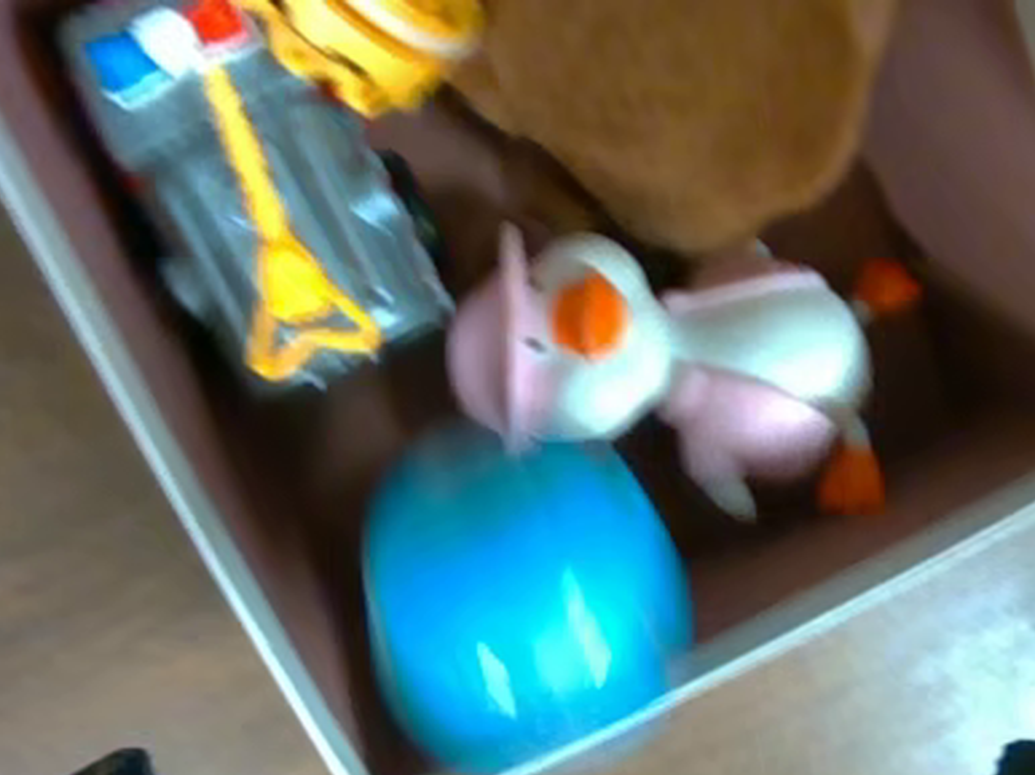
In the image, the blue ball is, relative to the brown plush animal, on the left.
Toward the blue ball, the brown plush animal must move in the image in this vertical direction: down.
